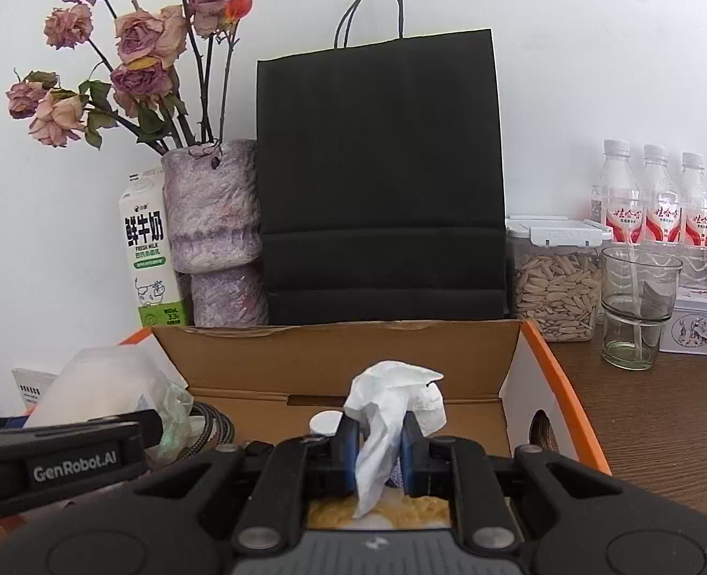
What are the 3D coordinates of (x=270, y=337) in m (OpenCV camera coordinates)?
(-0.065, 0.038, 0.307)

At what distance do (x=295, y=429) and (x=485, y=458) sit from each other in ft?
0.734

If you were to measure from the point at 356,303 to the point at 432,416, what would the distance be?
0.288 m

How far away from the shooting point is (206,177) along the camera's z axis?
40.1 cm

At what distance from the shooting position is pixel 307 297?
417mm

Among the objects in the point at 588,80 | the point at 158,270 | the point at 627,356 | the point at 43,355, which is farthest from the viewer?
the point at 43,355

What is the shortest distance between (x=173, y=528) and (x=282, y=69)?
42.1 centimetres

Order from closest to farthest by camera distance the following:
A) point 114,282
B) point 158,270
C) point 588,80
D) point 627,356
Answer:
point 627,356 → point 588,80 → point 158,270 → point 114,282

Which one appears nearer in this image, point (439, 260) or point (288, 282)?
point (439, 260)

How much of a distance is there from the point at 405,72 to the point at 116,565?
401 millimetres

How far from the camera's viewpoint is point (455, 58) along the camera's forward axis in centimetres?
31.9

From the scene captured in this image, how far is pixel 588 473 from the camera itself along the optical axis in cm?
6.6

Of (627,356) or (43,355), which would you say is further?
(43,355)

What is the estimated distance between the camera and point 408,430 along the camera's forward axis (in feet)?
0.361

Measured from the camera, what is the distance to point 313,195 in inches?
15.49

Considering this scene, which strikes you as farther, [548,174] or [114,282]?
[114,282]

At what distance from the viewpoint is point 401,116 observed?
35.5 centimetres

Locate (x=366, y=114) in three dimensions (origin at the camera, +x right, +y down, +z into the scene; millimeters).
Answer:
(11, -169, 364)

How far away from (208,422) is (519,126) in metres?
0.445

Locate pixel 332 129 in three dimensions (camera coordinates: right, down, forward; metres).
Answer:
(-0.022, -0.157, 0.376)

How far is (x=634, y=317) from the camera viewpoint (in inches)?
11.69

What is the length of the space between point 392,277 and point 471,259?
0.261 feet

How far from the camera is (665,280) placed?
27.7cm
